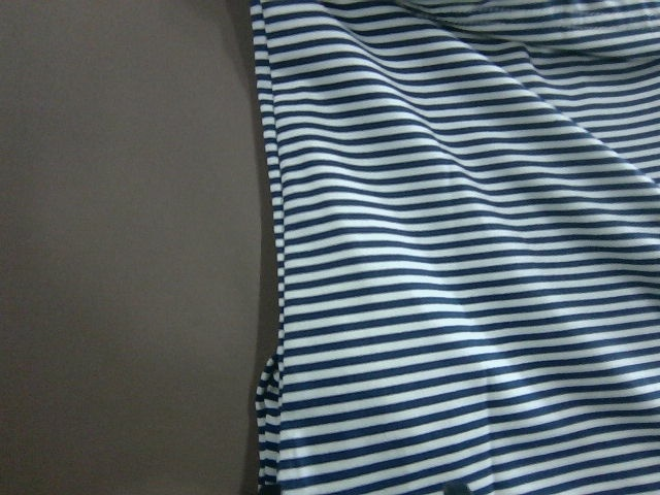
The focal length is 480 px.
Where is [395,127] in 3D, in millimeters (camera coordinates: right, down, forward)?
(29, -55, 216)

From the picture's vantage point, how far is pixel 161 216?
19.9 centimetres

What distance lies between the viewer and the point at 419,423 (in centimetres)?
19.1

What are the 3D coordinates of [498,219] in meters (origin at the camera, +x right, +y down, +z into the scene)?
(0.078, -0.014, 0.221)

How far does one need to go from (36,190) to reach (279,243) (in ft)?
0.327

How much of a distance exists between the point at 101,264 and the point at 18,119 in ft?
0.234

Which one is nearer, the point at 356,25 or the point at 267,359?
the point at 267,359

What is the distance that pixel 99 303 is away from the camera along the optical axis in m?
0.187

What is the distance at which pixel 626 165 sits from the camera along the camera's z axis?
23.1 centimetres

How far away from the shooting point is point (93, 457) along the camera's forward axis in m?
0.175

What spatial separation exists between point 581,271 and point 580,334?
0.099ft

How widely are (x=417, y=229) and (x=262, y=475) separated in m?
0.120

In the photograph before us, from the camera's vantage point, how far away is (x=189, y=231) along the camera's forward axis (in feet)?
0.653

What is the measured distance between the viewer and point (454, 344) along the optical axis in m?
0.202

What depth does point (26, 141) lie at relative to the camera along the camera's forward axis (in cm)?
19.6

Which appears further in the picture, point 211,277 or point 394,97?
point 394,97

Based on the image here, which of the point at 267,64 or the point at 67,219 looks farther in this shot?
the point at 267,64

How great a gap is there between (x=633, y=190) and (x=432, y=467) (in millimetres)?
161

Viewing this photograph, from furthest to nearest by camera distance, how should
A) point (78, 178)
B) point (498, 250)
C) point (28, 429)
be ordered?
point (498, 250), point (78, 178), point (28, 429)

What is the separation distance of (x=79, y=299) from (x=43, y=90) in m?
0.091

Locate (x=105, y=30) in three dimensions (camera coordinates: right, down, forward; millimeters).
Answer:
(-100, -98, 212)

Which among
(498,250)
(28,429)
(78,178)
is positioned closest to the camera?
(28,429)

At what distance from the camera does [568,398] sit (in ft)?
0.703
